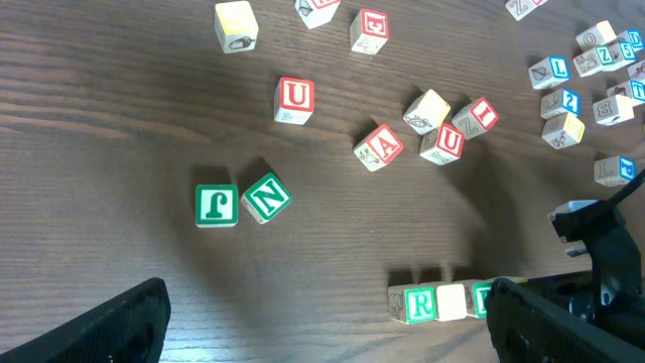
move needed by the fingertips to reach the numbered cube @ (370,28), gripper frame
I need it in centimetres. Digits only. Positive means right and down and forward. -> [+4.5, -6.6, +29.0]
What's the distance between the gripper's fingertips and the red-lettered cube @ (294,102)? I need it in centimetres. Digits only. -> 21.6
